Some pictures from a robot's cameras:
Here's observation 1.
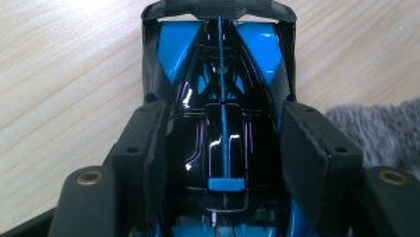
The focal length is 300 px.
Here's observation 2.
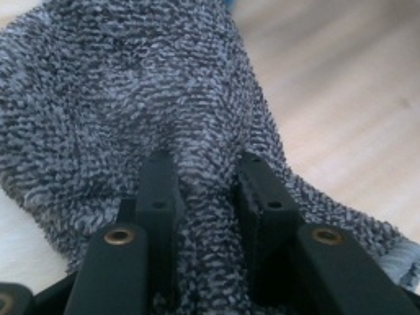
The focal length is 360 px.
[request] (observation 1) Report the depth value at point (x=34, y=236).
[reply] 62 millimetres.
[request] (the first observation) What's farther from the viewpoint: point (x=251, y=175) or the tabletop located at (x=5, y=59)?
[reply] The tabletop located at (x=5, y=59).
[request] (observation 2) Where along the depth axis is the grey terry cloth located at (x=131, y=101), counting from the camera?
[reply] 90 millimetres.
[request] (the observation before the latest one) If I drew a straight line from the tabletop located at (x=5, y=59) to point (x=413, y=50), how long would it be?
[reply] 225 millimetres.
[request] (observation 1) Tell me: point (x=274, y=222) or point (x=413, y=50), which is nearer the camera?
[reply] Point (x=274, y=222).
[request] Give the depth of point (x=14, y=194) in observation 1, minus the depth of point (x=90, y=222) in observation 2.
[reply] 40 millimetres.
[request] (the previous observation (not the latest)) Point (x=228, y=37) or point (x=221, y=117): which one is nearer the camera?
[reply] Point (x=221, y=117).
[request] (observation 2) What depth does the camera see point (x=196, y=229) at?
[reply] 82 millimetres.
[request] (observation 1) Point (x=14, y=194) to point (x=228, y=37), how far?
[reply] 109 millimetres.
